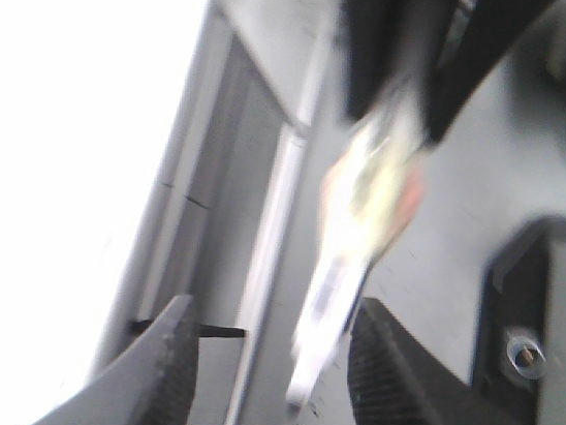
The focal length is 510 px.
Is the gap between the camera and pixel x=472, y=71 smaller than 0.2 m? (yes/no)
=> Yes.
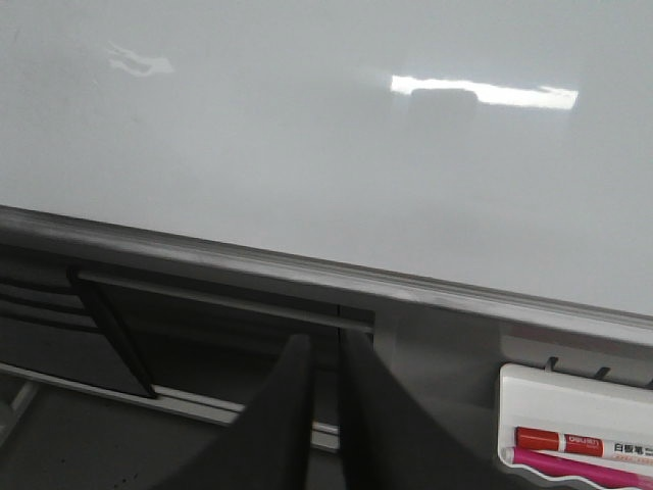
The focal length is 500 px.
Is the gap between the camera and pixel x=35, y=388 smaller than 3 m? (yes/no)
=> Yes.
